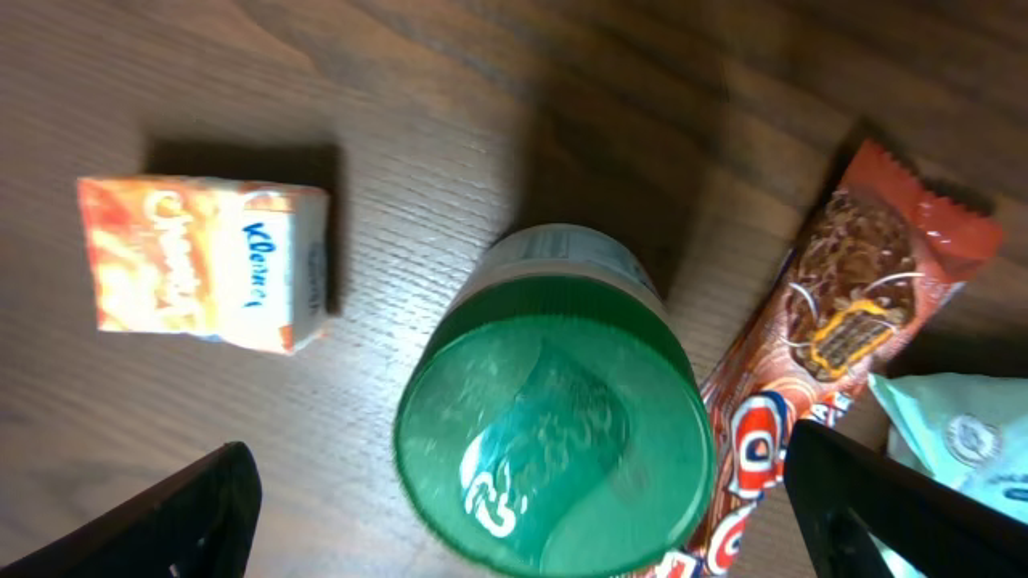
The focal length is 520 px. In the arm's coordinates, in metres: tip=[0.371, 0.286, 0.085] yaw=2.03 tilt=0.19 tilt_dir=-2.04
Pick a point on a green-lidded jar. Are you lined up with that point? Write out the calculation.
Green-lidded jar: at (554, 424)
Going straight down, the gripper lands at: (513, 452)
Gap right in the image ≈ 0.008 m
Gap up in the image ≈ 0.005 m
Image right, in the arm's axes = (cos(yaw), sin(yaw)) = (cos(2.03), sin(2.03)) = (-0.443, 0.896)
Image up, in the arm's axes = (-sin(yaw), cos(yaw)) = (-0.896, -0.443)
Move = gap right * image right + gap up * image up = 0.008 * (-0.443, 0.896) + 0.005 * (-0.896, -0.443) = (-0.008, 0.005) m
Goal = tip + move = (0.371, 0.286) + (-0.008, 0.005) = (0.363, 0.291) m
Distance to move = sqrt((-0.008)^2 + 0.005^2) = 0.009 m
Lined up (within 0.02 m)? 0.009 < 0.02, so yes
